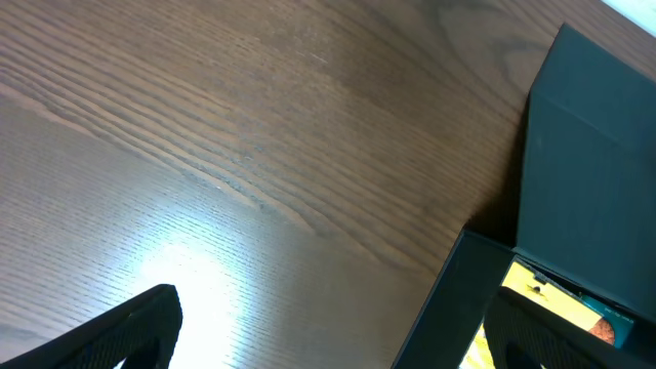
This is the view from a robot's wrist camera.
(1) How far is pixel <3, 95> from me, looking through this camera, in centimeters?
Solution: Around 28.4 centimeters.
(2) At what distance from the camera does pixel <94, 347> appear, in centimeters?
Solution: The depth is 6.3 centimeters.
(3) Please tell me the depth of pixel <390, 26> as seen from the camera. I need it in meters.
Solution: Close to 0.324 meters.
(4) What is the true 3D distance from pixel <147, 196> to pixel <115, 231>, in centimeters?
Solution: approx 4.4 centimeters
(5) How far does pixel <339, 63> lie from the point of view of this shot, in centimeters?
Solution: Somewhere near 32.1 centimeters.
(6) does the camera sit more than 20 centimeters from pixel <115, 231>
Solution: yes
